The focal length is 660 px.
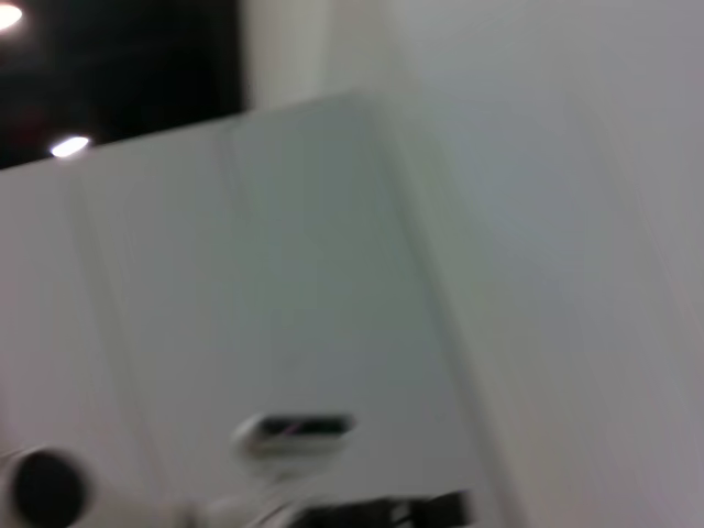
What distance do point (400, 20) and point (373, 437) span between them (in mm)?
792

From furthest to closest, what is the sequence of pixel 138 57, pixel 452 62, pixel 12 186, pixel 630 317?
pixel 138 57, pixel 12 186, pixel 452 62, pixel 630 317

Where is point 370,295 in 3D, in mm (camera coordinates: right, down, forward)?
(22, 62, 1416)

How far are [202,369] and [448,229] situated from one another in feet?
1.925

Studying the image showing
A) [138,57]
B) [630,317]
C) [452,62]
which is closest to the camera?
[630,317]

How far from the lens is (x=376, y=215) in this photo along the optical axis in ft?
4.790

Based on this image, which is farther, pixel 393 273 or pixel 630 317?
pixel 393 273

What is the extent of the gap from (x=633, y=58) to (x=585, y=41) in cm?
6.8

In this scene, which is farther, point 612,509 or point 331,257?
point 331,257

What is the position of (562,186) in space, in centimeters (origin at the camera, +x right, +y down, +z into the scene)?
(22.9, -9.0, 75.5)

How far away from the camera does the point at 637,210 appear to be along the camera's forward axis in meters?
0.648

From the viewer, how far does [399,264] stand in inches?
56.68

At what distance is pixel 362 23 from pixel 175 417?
0.837m

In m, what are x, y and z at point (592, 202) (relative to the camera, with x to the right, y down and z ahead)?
(0.247, -0.067, 0.712)

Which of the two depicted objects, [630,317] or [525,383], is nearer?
[630,317]

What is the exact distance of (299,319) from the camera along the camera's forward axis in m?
1.388

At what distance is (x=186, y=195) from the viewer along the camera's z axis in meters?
1.423

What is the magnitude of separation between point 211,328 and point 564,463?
745mm

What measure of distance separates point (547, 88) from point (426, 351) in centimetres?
76.6

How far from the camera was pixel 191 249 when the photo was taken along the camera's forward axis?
139.9cm

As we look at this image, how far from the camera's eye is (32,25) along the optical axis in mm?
4549

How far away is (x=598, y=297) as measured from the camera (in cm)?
74.6

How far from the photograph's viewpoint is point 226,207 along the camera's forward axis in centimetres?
142.6
